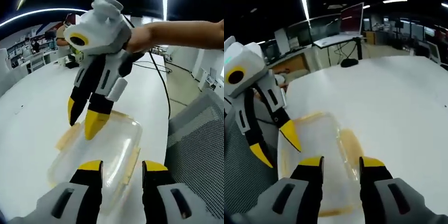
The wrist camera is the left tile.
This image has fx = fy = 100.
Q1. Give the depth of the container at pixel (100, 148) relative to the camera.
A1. About 21.4 centimeters.

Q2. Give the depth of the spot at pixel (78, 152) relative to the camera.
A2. About 20.2 centimeters.

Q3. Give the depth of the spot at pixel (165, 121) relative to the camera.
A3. About 27.8 centimeters.

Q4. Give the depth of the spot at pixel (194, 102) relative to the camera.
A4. About 19.5 centimeters.

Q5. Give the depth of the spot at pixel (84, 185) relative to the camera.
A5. About 5.6 centimeters.

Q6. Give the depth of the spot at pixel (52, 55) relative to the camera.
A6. About 230.4 centimeters.

